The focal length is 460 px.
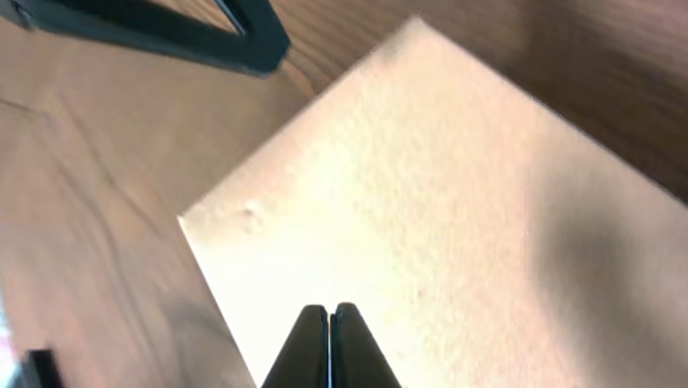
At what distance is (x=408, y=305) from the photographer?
160 millimetres

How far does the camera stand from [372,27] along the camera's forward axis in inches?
12.80

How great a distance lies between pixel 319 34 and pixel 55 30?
25.8 cm

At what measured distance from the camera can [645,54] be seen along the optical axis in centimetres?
22.9

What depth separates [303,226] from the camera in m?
0.18

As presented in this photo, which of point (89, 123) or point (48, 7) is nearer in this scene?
point (48, 7)

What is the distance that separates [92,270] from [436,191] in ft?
1.40

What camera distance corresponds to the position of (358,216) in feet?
0.57

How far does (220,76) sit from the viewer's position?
1.346ft

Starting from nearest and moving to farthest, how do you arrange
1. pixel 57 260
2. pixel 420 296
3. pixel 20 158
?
pixel 420 296 → pixel 57 260 → pixel 20 158

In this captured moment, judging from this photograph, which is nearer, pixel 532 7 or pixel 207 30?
pixel 207 30

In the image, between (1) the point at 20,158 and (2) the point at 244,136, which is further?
(1) the point at 20,158

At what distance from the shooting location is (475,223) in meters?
0.16

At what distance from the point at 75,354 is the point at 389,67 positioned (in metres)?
0.45

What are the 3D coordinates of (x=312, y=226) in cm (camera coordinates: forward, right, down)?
(17.9, -1.3, 1.2)

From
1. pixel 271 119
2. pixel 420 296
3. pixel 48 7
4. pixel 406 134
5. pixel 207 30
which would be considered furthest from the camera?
pixel 271 119

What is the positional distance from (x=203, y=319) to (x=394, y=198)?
0.25 meters

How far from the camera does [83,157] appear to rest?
524mm

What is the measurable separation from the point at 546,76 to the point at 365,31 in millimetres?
133

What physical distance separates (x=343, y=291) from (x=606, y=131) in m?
0.16

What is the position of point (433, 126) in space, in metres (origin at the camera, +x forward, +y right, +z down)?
(0.178, 0.035, -0.026)

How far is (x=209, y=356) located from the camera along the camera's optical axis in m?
0.35

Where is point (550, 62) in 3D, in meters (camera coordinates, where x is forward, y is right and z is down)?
(0.253, 0.114, -0.073)
